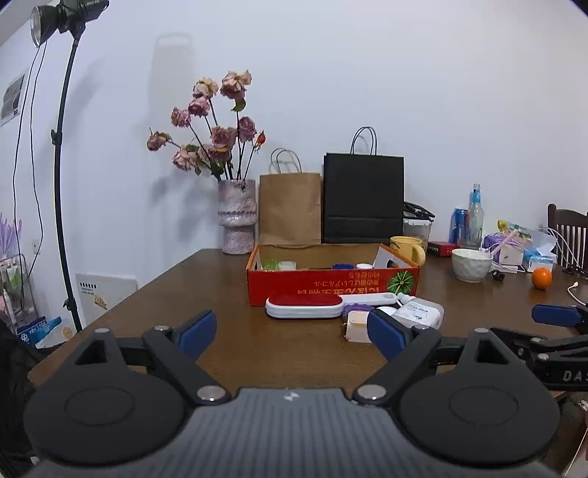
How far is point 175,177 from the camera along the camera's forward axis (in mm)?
958

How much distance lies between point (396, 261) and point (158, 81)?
1.09 m

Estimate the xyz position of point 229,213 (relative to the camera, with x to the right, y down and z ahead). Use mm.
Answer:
(-199, -101, 847)

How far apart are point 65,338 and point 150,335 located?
5.183ft

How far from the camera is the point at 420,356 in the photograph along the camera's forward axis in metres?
0.07

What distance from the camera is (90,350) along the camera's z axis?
7.2 centimetres

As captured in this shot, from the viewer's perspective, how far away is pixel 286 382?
0.29 meters

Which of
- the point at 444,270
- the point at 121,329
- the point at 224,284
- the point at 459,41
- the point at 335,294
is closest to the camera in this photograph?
the point at 121,329

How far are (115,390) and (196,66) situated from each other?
1.14m

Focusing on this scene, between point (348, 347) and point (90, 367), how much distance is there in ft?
1.14

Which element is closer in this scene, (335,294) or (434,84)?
(335,294)

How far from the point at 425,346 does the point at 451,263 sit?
83.1 cm

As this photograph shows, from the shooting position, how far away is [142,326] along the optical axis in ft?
1.29

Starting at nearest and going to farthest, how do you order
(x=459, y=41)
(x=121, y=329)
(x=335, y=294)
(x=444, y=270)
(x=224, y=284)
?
(x=121, y=329)
(x=335, y=294)
(x=224, y=284)
(x=444, y=270)
(x=459, y=41)

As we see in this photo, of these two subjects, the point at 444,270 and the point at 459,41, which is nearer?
the point at 444,270

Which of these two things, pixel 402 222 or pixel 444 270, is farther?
pixel 402 222

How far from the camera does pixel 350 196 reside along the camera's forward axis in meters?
0.83

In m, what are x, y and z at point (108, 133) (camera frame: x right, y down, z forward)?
(-0.804, -0.489, 0.930)

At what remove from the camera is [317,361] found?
0.33 metres

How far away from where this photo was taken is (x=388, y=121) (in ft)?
2.85

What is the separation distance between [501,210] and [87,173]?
182.8 centimetres

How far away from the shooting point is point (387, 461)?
3.7 cm

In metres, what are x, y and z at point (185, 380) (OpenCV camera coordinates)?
(-0.029, 0.036, 0.064)
